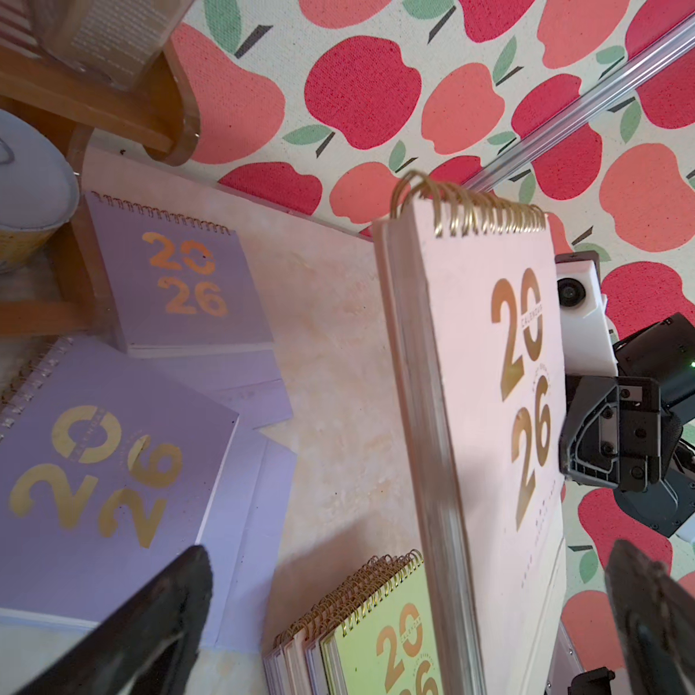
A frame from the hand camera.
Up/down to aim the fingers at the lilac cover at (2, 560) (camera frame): down
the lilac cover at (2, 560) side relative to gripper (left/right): left
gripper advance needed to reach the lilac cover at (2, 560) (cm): 7.3
